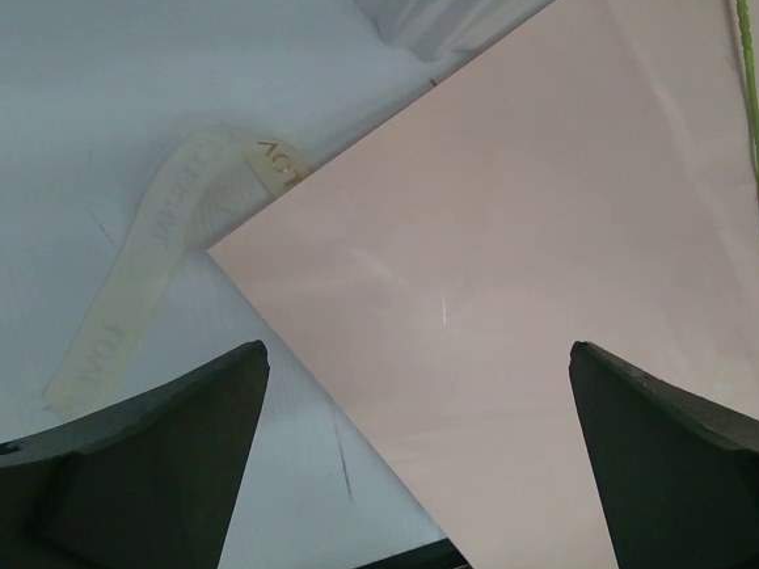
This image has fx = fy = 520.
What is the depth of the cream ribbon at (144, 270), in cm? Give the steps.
Physical size ~ 15.4 cm
Endpoints: (53, 375), (262, 137)
Size in pixels = sqrt((262 - 53)**2 + (375 - 137)**2) = 317 px
Depth = focal length * physical size / size in pixels = 520 * 15.4 / 317 = 25.3 cm
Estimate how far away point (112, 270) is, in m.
0.25
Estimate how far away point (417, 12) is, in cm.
22.6
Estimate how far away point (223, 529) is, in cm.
11.9
